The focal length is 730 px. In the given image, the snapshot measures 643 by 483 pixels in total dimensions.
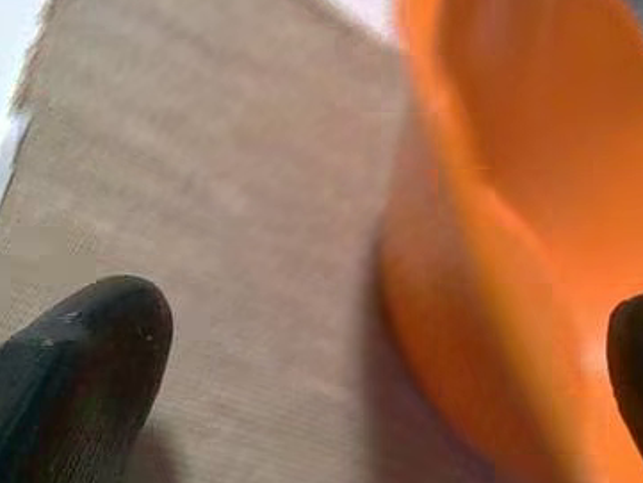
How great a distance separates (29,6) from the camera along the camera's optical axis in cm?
13.2

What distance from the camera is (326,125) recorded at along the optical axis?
0.179 m

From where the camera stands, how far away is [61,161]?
12.3 centimetres

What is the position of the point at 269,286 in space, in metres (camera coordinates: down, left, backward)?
(0.009, 0.010, -0.143)

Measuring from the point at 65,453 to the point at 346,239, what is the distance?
4.03 inches

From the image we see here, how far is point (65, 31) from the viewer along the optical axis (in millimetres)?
135

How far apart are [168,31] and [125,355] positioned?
0.088 metres

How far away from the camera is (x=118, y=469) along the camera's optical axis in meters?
0.086

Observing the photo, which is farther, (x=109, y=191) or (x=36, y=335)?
(x=109, y=191)

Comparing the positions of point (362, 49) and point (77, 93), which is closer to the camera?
point (77, 93)

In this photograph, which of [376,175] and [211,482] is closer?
[211,482]

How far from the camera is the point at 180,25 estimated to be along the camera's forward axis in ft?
0.517

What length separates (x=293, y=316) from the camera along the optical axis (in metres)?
0.144

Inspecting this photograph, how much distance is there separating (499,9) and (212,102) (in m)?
0.077

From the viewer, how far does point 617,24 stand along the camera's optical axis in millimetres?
202

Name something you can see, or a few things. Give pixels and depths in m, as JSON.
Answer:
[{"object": "bowl", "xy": [556, 236], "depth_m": 0.226}]

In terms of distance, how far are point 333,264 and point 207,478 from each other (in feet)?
0.190

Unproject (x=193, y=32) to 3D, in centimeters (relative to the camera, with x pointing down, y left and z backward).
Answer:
(-4.5, 2.8, -15.9)
